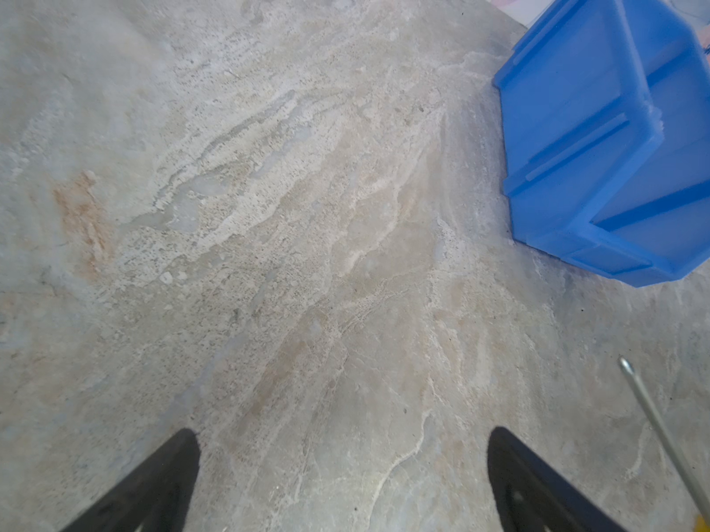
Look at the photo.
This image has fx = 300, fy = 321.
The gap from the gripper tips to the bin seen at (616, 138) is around 10 in.
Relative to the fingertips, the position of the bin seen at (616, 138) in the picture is higher.
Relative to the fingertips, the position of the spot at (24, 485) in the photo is lower.
